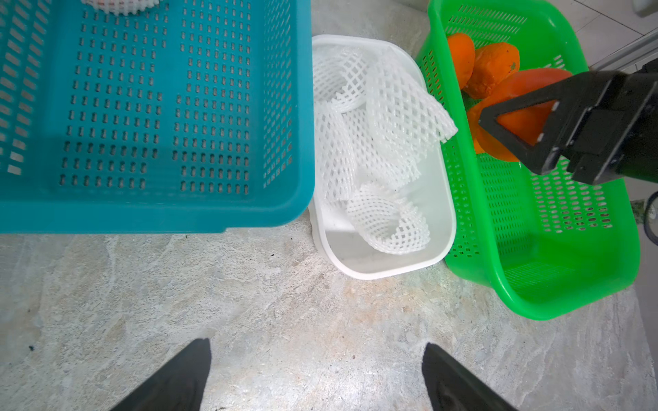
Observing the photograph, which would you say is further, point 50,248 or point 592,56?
point 592,56

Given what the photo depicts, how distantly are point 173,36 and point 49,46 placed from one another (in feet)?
0.346

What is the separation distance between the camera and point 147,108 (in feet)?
0.783

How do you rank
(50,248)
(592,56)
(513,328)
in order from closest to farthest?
(50,248), (513,328), (592,56)

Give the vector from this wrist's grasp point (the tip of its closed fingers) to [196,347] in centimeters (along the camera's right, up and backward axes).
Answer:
(-4.5, 0.5, 1.0)

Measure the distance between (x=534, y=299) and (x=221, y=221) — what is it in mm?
318

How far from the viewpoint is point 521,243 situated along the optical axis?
366mm

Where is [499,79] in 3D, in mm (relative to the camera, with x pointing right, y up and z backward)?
(254, 181, -325)

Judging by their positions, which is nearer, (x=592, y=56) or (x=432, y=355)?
(x=432, y=355)

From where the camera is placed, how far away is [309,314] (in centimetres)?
25.5

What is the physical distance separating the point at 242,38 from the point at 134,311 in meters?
0.302

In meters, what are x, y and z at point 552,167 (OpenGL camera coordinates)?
(0.216, 0.042, -0.212)

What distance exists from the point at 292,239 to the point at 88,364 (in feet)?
0.659

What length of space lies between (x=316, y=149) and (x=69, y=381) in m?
0.278

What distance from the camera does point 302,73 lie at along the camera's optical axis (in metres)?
0.180

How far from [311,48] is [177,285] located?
0.233 m

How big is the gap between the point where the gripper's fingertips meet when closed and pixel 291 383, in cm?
18.5

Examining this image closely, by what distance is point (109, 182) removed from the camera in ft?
0.716

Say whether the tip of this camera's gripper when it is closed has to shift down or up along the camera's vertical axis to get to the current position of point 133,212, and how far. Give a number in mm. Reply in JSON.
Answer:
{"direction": "up", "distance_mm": 53}

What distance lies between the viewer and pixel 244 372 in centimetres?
22.7

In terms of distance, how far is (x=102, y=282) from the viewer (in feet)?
0.671

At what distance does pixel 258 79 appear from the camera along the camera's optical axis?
0.902 ft

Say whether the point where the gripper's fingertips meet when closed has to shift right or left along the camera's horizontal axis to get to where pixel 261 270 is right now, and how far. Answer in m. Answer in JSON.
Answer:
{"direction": "left", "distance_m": 0.062}

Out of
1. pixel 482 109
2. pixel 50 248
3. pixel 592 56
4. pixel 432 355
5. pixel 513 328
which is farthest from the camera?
pixel 592 56

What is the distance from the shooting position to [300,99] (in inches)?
6.94

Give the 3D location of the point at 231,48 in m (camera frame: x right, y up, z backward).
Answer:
(-0.105, 0.187, -0.273)
